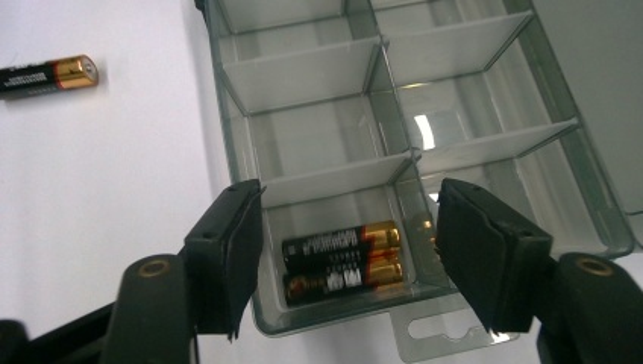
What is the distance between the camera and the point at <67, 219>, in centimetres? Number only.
15.4
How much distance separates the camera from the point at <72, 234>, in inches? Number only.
6.0
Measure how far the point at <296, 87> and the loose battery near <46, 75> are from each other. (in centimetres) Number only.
12.2
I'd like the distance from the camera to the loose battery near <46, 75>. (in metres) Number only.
0.157
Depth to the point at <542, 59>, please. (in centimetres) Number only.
13.2
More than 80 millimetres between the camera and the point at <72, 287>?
Yes.
